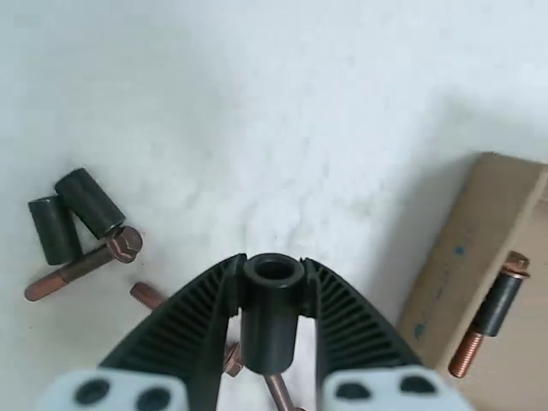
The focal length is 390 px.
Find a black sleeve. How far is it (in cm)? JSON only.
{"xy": [270, 329], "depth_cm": 12.2}
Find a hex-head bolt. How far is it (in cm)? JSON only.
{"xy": [81, 265], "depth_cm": 20.0}
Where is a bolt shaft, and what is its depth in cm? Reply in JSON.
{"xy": [282, 393], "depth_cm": 21.6}
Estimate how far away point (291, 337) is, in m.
0.127
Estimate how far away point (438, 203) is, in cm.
19.9
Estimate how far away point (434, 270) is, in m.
0.189
